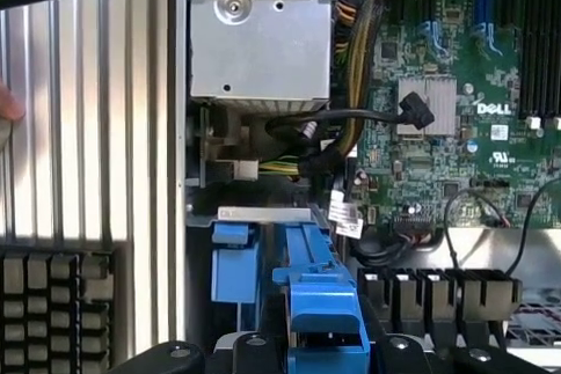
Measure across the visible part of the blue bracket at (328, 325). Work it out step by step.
Real size ≈ 1.9 cm
Opposite edges: (291, 331), (363, 320)
Size in the image = √((363 − 291)² + (331 − 320)²) = 73 px
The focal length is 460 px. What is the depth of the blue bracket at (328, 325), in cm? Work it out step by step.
Depth = focal length × real size ÷ size in the image = 460 × 1.9 ÷ 73 = 12.0 cm
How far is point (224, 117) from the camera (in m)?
0.246
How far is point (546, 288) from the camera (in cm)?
37.9
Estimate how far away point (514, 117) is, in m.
0.355
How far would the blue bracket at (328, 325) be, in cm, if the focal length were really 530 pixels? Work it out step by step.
Depth = focal length × real size ÷ size in the image = 530 × 1.9 ÷ 73 = 13.8 cm
